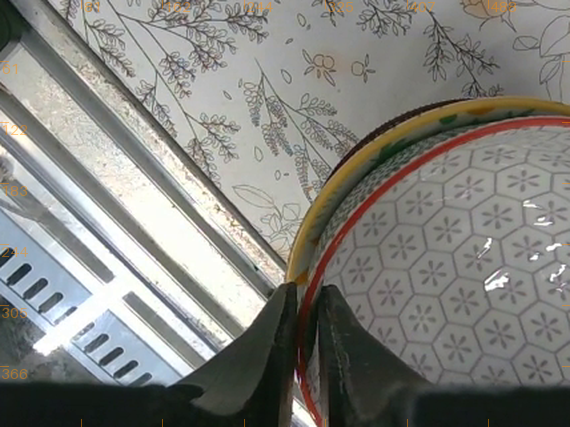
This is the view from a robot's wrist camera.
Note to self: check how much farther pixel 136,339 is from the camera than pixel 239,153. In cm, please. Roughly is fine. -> 4 centimeters
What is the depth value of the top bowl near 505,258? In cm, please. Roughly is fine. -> 17 centimeters
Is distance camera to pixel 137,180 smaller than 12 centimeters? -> no
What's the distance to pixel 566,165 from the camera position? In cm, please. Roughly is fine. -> 16 centimeters
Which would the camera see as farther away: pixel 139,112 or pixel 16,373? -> pixel 16,373
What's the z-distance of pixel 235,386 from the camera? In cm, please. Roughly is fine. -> 7 centimeters
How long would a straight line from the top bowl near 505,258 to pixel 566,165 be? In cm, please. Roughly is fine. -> 4 centimeters
